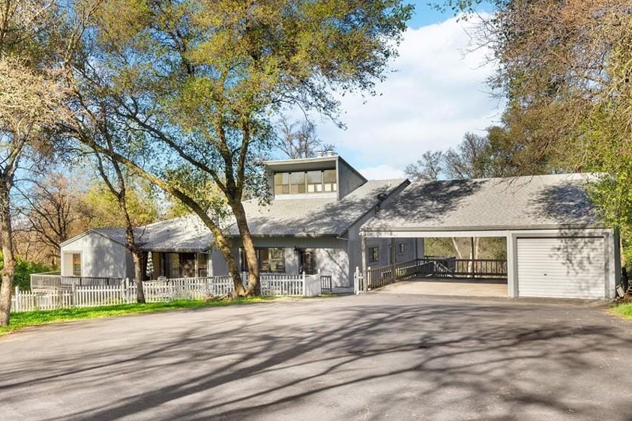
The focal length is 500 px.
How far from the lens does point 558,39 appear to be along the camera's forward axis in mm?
14977

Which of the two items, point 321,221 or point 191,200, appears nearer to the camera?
point 191,200

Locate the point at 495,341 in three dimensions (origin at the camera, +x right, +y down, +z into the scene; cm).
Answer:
(351, 255, 951)

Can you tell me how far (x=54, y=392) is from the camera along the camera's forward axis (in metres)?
7.36

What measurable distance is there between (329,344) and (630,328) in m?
6.67

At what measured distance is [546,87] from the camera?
17253 mm

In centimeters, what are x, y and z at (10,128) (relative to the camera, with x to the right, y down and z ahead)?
(-827, -222, 1393)

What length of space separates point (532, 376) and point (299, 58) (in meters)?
15.0

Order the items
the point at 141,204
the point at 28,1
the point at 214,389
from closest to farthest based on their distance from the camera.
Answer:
the point at 214,389 < the point at 28,1 < the point at 141,204

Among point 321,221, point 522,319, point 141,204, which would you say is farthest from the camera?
point 141,204

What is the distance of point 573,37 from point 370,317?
989cm

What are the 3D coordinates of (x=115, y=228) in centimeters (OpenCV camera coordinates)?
(-1403, 130, 3555)

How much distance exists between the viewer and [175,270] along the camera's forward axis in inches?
1288

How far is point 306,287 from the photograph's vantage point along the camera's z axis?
23845mm

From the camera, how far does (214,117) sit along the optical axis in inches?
737

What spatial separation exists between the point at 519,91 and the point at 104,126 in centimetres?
1568

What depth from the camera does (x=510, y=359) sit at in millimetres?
8182

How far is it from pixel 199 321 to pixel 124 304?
10.4m

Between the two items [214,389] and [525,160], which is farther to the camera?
[525,160]

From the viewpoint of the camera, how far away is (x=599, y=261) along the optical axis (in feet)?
63.3

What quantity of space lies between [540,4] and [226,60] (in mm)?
11363

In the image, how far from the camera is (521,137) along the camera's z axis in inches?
1420
